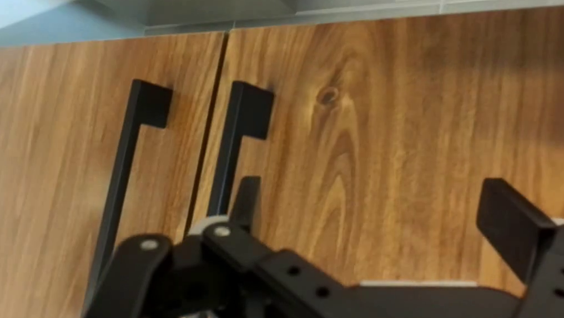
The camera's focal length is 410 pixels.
Which of the two, the surface at (x=9, y=219) or the surface at (x=441, y=286), is further from the camera? surface at (x=9, y=219)
closest to cam between the surface at (x=346, y=204) and the surface at (x=116, y=112)? surface at (x=346, y=204)
does the surface at (x=4, y=79) sit further than 800 mm away from the lens
Reply YES or NO. NO
